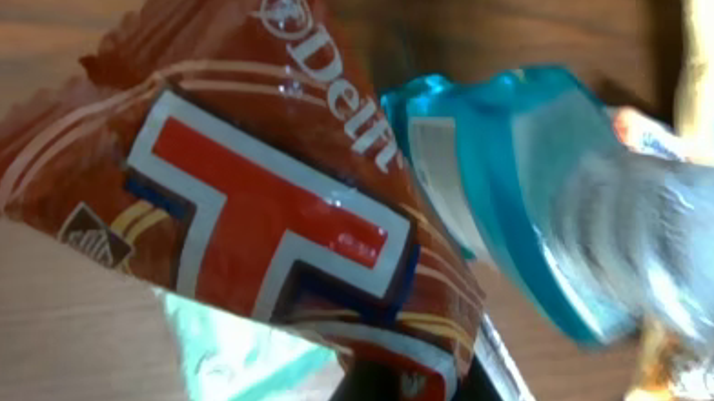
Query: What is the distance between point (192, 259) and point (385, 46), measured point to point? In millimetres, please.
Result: 193 mm.
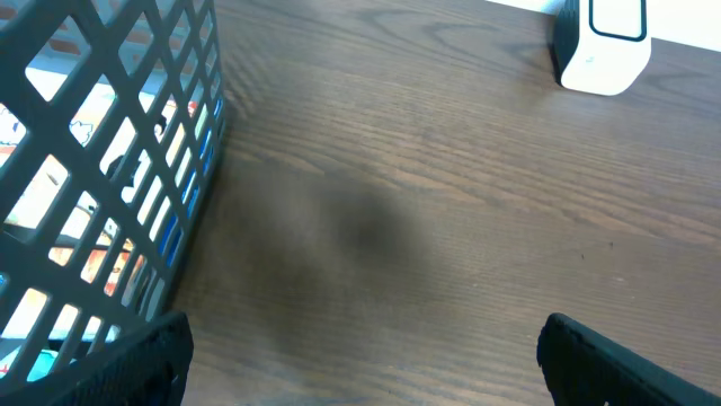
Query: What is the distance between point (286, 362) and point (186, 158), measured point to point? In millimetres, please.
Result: 161 mm.
